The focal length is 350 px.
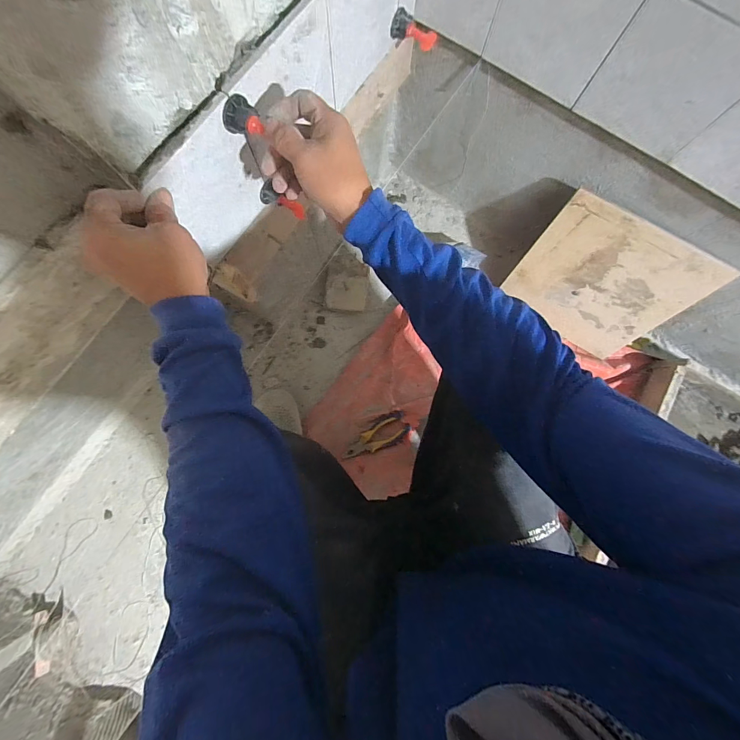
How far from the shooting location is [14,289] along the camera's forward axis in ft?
1.432

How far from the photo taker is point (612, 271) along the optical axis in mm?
649

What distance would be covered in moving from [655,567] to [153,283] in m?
0.404

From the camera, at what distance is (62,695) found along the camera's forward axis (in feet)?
2.257

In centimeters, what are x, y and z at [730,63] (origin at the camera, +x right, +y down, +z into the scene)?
(38.4, -32.7, 35.2)

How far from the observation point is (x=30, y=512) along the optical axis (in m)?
0.741

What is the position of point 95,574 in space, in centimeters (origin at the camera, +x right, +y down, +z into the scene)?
(-57.9, 43.0, 76.1)

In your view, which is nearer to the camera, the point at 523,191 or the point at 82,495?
the point at 523,191

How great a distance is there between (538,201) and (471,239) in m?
0.205

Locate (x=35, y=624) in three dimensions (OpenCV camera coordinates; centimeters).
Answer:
(-64.5, 48.9, 70.1)

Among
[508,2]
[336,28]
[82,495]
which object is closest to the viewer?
[336,28]

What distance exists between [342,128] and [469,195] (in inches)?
22.31

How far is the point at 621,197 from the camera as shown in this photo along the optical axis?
22.64 inches

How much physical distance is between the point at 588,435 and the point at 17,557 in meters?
1.097

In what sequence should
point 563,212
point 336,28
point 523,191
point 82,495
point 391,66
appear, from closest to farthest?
1. point 336,28
2. point 391,66
3. point 563,212
4. point 523,191
5. point 82,495

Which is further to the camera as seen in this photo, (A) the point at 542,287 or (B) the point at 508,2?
(A) the point at 542,287

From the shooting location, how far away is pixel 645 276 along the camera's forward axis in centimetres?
62.8

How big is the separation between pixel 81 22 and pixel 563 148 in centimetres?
63.1

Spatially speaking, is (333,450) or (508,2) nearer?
(508,2)

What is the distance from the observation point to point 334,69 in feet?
1.322

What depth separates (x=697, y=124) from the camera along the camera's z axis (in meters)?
0.413

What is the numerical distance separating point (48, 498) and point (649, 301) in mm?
1284

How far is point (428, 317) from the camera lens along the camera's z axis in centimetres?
32.4
